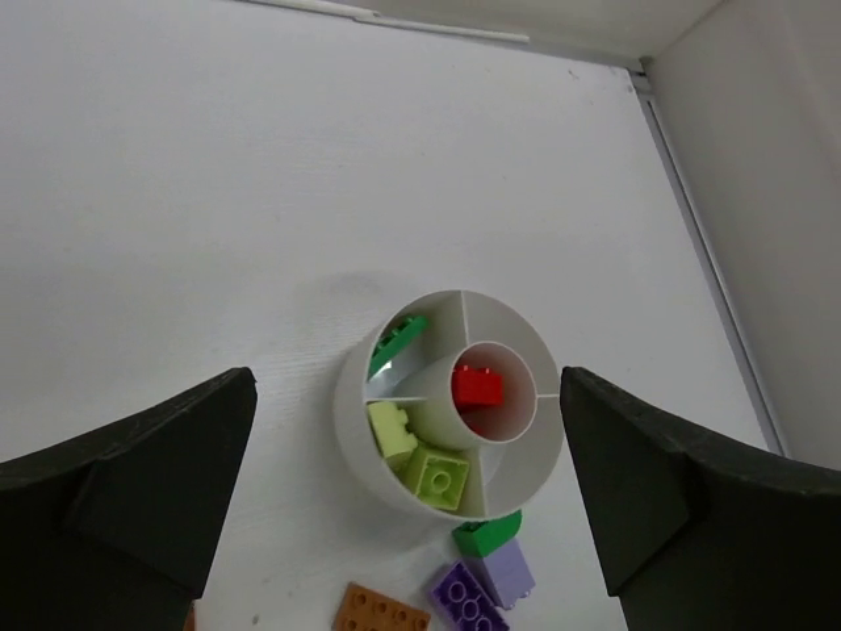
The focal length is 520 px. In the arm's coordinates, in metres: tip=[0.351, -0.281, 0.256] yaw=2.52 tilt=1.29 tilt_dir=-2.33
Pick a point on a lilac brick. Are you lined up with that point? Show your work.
Lilac brick: at (503, 575)
Going straight down, the gripper lands at: (265, 462)
Offset right in the picture ~ 0.170 m
Offset up in the picture ~ -0.075 m
Picture right, in the arm's axes = (cos(yaw), sin(yaw)) = (cos(2.52), sin(2.52)) = (-0.813, 0.582)
Picture up, in the arm's axes = (-sin(yaw), cos(yaw)) = (-0.582, -0.813)
Move = offset right * picture right + offset up * picture up = 0.170 * (-0.813, 0.582) + (-0.075) * (-0.582, -0.813) = (-0.095, 0.160) m
New position = tip + move = (0.351, -0.281) + (-0.095, 0.160) = (0.256, -0.121) m
Length of the move = sqrt((-0.095)**2 + 0.160**2) = 0.186 m
Lined up (within 0.02 m)? 0.186 >= 0.02, so no
